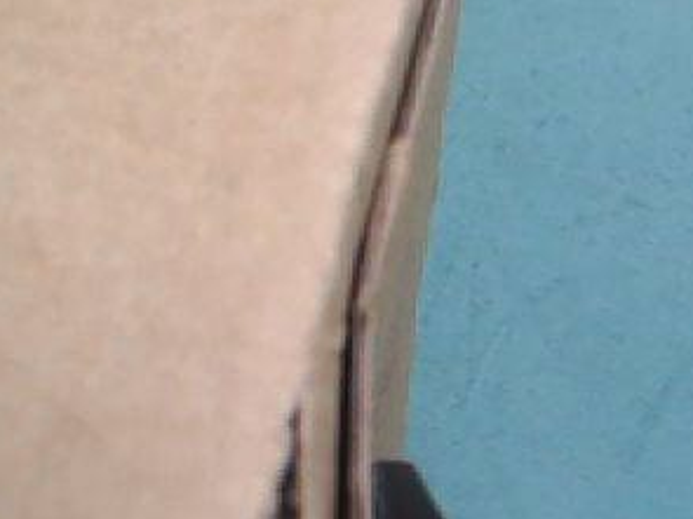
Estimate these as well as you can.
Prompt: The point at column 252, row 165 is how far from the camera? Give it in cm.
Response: 9.8 cm

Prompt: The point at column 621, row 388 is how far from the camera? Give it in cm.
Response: 29.2 cm

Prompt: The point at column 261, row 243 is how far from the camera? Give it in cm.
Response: 9.4 cm

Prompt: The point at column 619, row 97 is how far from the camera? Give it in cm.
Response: 32.9 cm

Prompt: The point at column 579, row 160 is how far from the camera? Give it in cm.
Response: 32.0 cm

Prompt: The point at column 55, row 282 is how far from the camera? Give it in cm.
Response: 9.1 cm

